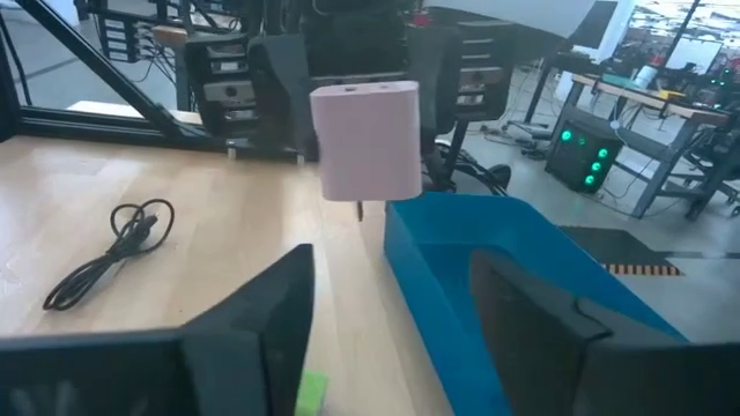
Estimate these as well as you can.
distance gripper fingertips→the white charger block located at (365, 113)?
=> 6.1 centimeters
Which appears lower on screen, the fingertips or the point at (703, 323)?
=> the point at (703, 323)
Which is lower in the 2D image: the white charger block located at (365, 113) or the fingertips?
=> the fingertips
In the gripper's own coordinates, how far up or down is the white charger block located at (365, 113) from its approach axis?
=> 3.8 centimeters up
